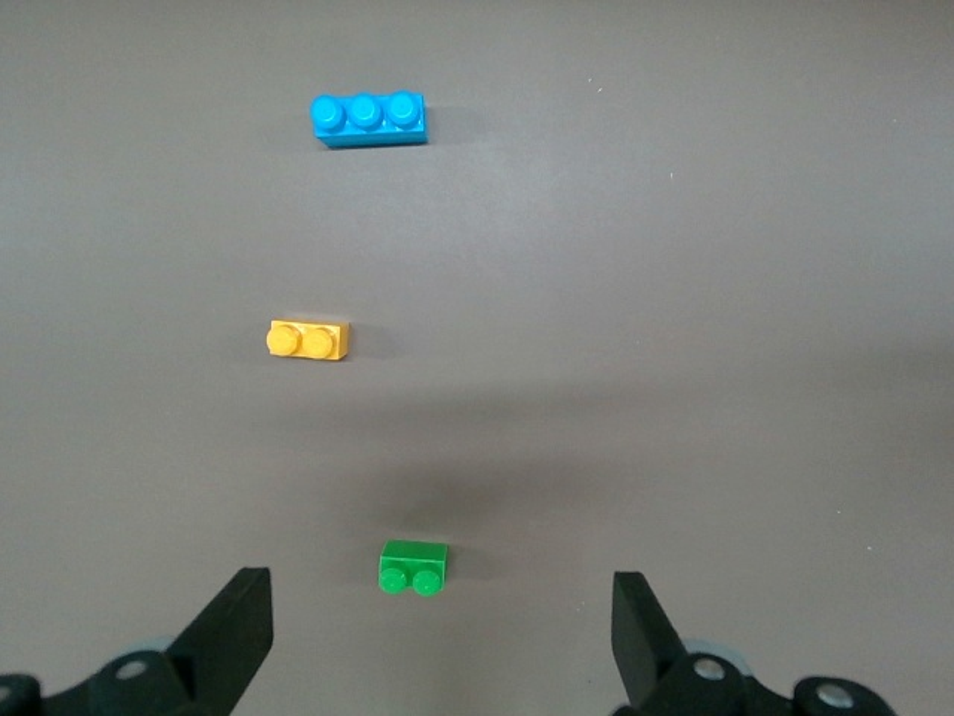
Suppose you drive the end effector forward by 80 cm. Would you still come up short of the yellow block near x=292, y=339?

nope

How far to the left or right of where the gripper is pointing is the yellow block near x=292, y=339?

left 0.157 m

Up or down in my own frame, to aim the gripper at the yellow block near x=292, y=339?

up

